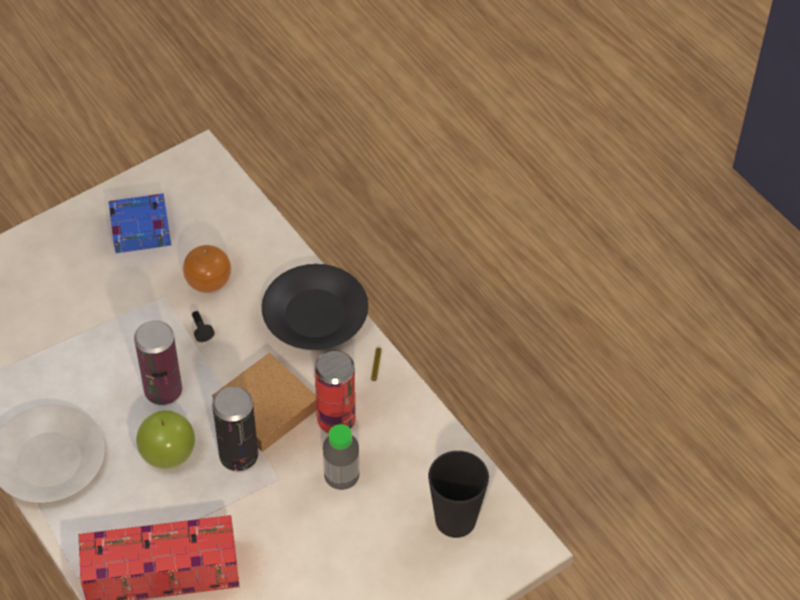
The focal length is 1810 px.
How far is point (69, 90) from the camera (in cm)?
370.6
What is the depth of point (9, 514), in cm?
312.0
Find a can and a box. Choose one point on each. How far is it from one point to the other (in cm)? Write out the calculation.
Can: pixel (335, 390), depth ≈ 237.2 cm
Box: pixel (274, 399), depth ≈ 246.3 cm
Gap across the image ≈ 8.8 cm
Depth gap = 246.3 - 237.2 = 9.1 cm
Straight-line distance = √(gap across the image² + depth gap²) = √(8.8² + 9.1²) = 12.7 cm
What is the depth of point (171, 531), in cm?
229.5
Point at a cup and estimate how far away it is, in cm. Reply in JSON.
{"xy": [457, 485], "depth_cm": 237.3}
